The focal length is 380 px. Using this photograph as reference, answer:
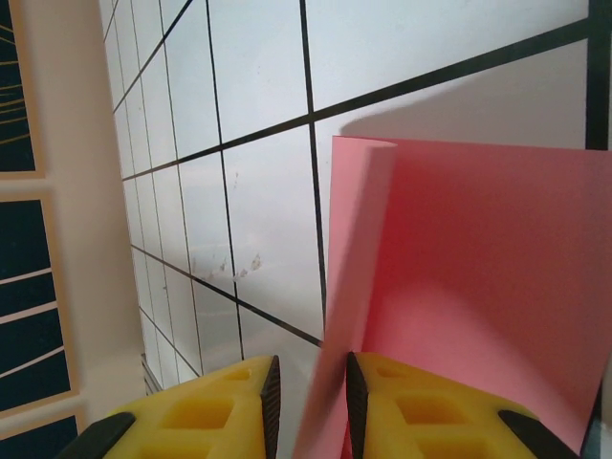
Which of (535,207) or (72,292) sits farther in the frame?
(72,292)

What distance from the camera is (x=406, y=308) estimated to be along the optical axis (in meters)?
0.123

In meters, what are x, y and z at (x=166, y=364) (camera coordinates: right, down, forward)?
(-0.178, 0.168, 0.482)

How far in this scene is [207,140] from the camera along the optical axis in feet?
0.839

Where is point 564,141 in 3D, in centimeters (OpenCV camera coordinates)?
(5.6, -2.0, 8.1)

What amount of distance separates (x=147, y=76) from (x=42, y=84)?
29.6cm

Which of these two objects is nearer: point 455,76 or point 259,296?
point 455,76

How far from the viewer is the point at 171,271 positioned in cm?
39.1

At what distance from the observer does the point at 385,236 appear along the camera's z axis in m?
0.126

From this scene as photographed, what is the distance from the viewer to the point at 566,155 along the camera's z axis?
81mm

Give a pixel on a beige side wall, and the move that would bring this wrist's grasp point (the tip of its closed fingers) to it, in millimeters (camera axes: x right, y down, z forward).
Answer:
(57,190), offset (-374, -99, 469)

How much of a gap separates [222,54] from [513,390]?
21.5 centimetres

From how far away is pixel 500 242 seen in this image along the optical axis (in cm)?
9.4

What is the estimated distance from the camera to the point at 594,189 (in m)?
0.078

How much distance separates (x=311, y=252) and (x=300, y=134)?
0.171 ft

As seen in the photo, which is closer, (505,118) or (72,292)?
(505,118)

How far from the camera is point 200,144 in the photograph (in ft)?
0.883

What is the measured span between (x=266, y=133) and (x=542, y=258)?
0.453 ft
